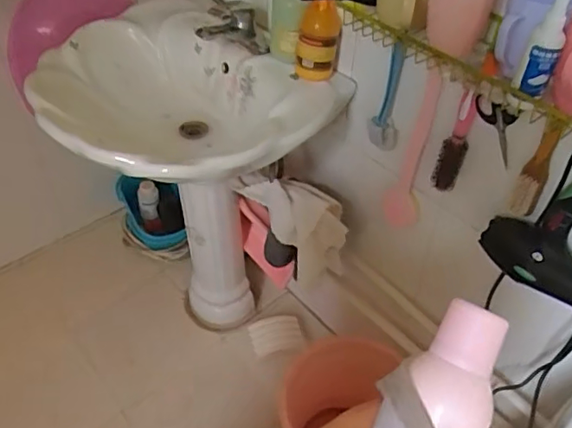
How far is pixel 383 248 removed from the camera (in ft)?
3.970

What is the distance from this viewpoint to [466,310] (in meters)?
0.299

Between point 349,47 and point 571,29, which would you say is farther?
point 349,47

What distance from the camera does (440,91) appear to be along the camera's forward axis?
0.866 m

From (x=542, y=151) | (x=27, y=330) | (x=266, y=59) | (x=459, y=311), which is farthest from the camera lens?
(x=27, y=330)

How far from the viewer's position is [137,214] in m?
1.706

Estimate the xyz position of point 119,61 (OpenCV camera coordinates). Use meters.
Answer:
(-0.331, -0.306, 1.111)

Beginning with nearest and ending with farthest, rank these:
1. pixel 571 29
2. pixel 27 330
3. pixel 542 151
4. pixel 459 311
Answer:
pixel 459 311 → pixel 571 29 → pixel 542 151 → pixel 27 330

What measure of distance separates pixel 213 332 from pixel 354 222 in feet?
1.833

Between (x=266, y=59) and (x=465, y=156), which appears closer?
(x=465, y=156)

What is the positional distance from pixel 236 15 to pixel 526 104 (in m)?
0.624

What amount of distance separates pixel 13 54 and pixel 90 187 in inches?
19.57

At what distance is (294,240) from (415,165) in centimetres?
28.1

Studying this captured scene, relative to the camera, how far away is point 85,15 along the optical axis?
1242 millimetres

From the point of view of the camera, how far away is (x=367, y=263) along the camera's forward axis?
126.5 cm

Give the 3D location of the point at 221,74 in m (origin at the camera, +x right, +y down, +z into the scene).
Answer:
(-0.127, -0.279, 1.099)

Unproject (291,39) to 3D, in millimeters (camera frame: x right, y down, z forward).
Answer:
(10, -325, 1010)

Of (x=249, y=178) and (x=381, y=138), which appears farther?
(x=249, y=178)

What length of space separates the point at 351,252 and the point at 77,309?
0.858 metres

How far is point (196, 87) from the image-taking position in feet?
3.743

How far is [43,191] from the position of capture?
1651 mm

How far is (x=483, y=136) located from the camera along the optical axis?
863 mm

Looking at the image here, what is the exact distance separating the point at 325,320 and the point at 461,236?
0.603 metres
